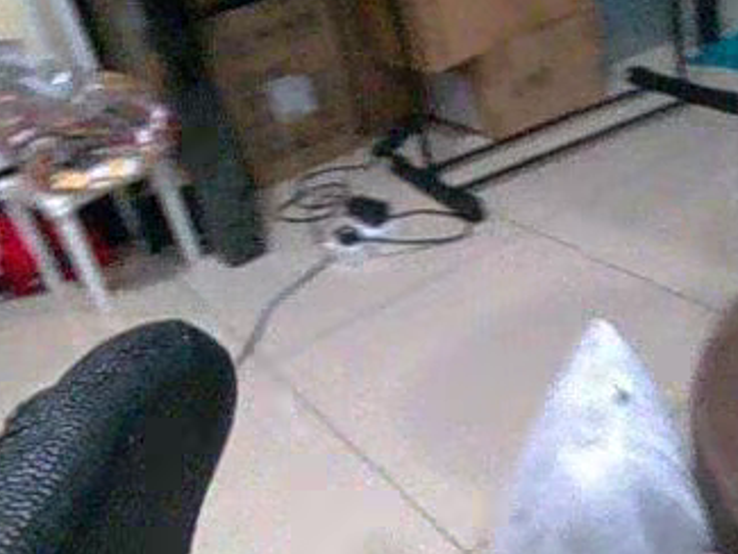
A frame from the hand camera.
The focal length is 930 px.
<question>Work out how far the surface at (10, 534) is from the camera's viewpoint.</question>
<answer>63 mm</answer>
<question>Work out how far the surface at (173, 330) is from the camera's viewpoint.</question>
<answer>99 mm</answer>
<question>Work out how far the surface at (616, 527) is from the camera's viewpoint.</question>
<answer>536 mm</answer>
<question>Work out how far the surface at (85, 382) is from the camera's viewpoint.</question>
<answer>84 mm</answer>
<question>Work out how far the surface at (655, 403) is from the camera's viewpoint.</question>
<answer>637 mm</answer>
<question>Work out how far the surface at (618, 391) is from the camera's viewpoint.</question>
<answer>636 mm</answer>
